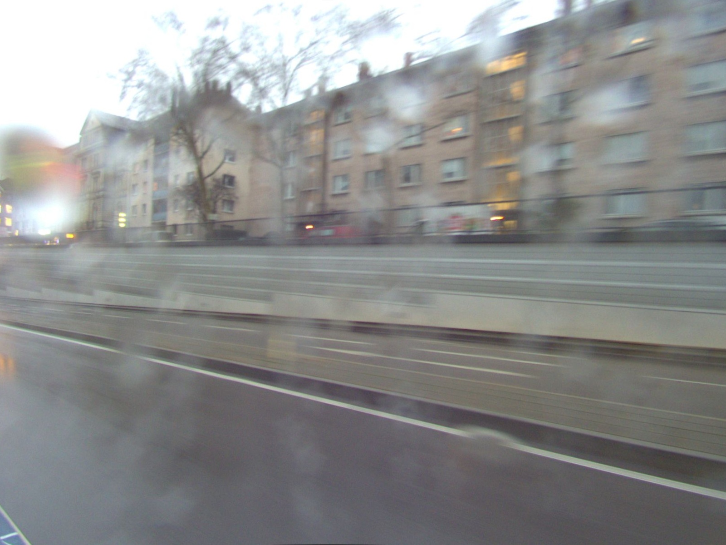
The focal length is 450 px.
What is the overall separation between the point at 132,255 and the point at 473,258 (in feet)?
76.4

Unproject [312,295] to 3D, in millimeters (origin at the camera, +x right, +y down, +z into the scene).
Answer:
(-2048, 920, 18318)

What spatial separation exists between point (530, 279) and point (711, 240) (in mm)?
4034

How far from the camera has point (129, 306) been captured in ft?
92.1

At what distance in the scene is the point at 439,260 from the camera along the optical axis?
14.9m

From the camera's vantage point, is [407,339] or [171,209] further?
[171,209]

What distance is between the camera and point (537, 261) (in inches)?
516

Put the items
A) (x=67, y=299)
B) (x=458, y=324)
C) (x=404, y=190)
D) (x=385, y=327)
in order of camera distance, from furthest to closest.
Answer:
1. (x=67, y=299)
2. (x=404, y=190)
3. (x=385, y=327)
4. (x=458, y=324)

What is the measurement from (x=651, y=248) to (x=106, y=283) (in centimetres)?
3155

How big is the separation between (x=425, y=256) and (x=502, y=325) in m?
3.28

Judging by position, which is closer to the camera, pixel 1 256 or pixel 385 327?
pixel 385 327

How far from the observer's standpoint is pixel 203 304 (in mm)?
23248

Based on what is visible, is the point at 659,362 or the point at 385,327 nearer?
the point at 659,362

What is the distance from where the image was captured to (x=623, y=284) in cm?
1186

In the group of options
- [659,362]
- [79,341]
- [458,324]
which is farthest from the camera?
[458,324]

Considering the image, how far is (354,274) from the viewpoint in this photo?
56.0ft

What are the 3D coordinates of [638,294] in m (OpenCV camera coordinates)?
(6.75, 0.54, 11.65)

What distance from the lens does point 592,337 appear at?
485 inches

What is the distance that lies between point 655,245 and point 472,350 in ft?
17.7

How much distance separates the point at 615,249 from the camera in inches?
470

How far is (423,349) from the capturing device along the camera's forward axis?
15100 mm

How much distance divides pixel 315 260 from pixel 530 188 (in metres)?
15.1

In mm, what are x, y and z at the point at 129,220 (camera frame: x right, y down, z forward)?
(-26220, -5637, 49197)
